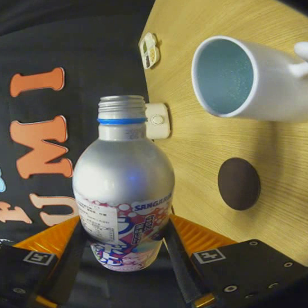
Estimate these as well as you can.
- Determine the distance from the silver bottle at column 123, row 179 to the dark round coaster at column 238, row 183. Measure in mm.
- Just about 199 mm.
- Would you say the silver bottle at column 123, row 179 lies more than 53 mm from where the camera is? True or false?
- True.
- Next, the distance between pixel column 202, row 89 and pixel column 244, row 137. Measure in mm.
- Roughly 110 mm in a straight line.
